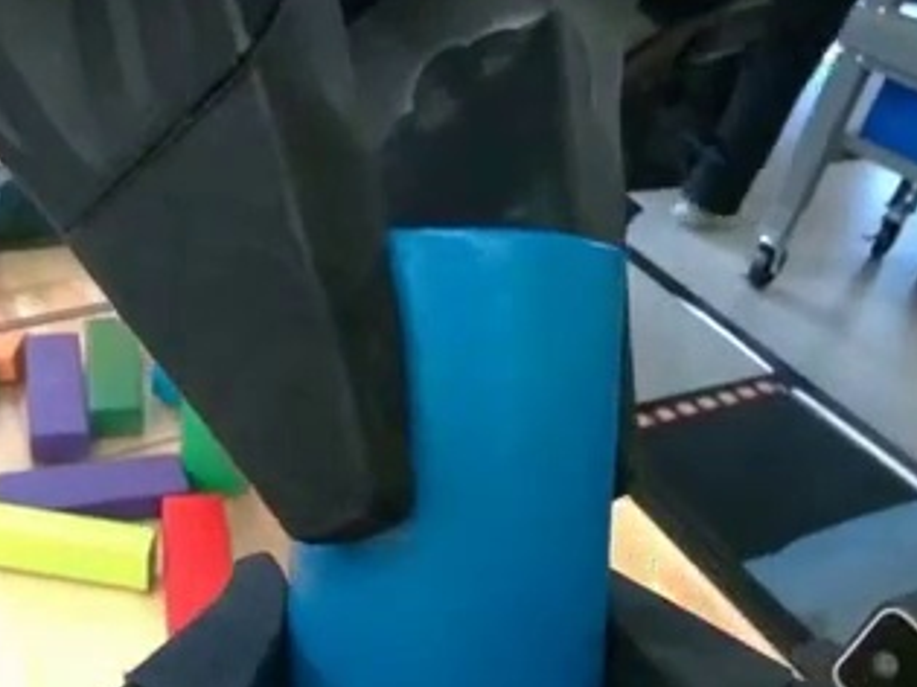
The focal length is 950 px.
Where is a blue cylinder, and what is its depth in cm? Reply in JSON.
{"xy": [446, 612], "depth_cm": 7.7}
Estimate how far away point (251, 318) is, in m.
0.076
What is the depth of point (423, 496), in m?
0.076
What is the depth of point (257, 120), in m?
0.071
